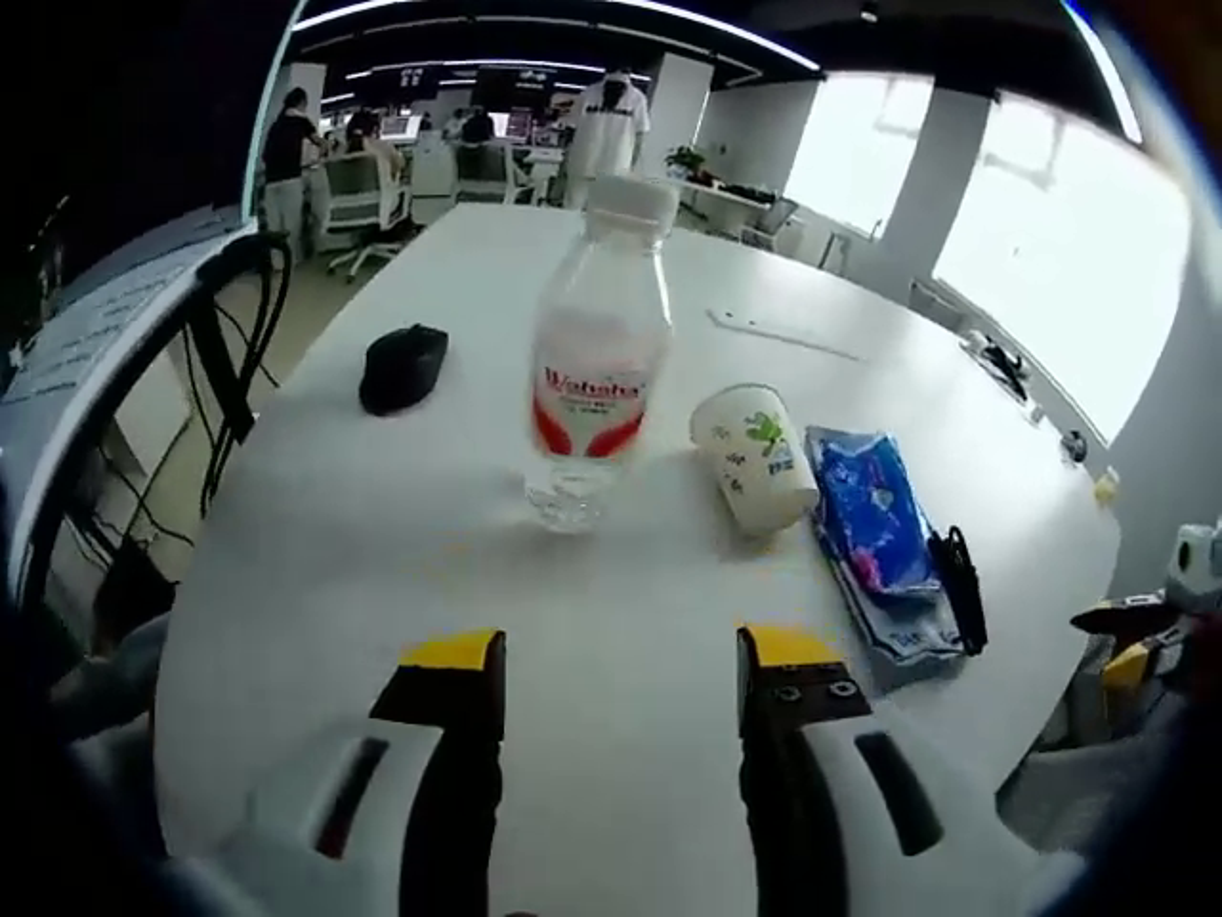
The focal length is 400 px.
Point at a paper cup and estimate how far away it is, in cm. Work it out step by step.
Location: (745, 434)
Edge pixels: (722, 391), (789, 524)
Apparent size = sqrt((789 - 722)**2 + (524 - 391)**2) = 149 px
Real size ~ 9.3 cm
Distance from the camera = focal length * real size / apparent size = 400 * 9.3 / 149 = 25.0 cm
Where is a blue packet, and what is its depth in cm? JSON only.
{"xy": [871, 516], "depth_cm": 24.8}
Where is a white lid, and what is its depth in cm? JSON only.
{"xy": [642, 205], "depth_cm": 11.2}
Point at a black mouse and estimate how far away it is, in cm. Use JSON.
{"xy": [405, 358], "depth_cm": 25.2}
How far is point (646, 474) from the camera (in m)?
0.27
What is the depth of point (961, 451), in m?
0.42
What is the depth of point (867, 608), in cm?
20.1
